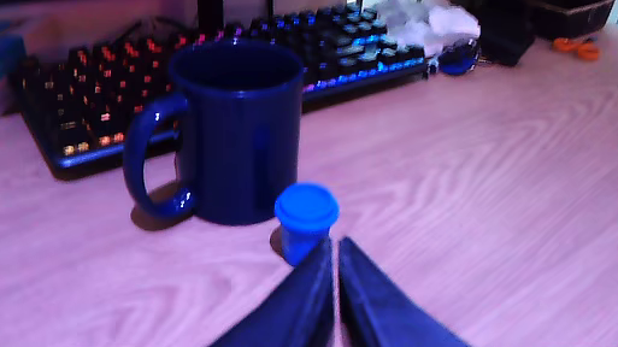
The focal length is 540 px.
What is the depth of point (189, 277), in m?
0.307
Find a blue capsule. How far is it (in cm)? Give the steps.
Location: (306, 219)
Edges: (282, 236), (328, 190)
Apparent size = √((328 − 282)² + (236 − 190)²) = 65 px
True size ≈ 3.7 cm
Distance = focal length × true size ÷ apparent size = 540 × 3.7 ÷ 65 = 30.7 cm
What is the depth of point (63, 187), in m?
0.369
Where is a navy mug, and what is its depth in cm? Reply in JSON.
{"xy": [234, 130], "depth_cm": 30.9}
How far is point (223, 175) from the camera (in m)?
0.326
